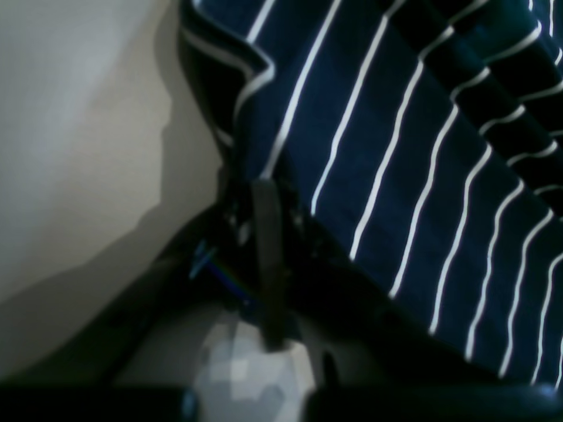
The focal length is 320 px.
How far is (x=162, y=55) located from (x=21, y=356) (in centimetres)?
9.6

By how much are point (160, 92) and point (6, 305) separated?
0.244 ft

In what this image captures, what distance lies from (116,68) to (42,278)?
6.5 cm

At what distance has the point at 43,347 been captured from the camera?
8.1 cm

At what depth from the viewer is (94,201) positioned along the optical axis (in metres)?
0.087

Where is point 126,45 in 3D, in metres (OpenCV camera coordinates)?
(-0.048, -0.051, 0.095)

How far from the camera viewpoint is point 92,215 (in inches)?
3.42

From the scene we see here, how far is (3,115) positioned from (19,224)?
0.098ft

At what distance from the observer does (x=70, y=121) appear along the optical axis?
0.087m

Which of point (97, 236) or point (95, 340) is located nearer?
point (95, 340)

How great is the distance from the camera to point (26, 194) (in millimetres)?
81

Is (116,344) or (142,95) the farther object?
(142,95)

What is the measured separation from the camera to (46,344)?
0.265ft

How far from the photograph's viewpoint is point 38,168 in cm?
8.3

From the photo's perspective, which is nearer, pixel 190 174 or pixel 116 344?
pixel 116 344

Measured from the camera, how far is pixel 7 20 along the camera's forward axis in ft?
0.268

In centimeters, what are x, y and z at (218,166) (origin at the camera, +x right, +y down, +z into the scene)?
(-2.1, -1.5, 10.5)

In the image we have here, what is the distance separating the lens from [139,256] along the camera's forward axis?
0.092 metres

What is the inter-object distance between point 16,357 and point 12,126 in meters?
0.062

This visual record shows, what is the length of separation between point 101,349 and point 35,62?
0.272 feet

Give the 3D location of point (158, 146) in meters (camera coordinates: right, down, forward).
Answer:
(-0.038, -0.020, 0.097)
